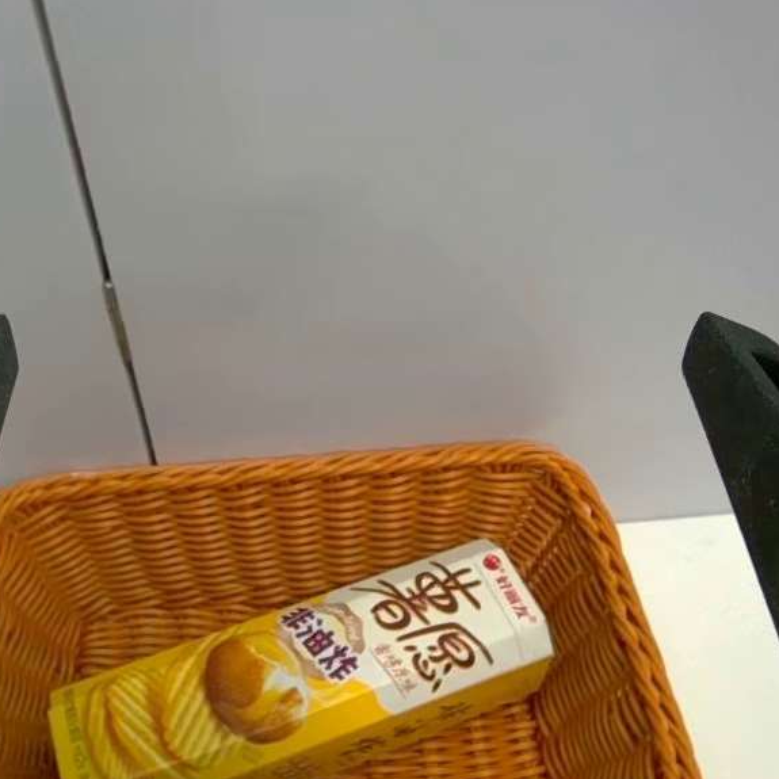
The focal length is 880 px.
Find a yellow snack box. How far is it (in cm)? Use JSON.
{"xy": [321, 684], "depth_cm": 37.3}
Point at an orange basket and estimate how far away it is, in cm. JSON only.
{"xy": [129, 560], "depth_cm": 45.9}
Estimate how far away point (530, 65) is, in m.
0.299
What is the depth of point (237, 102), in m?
0.300
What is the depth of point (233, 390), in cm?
40.5
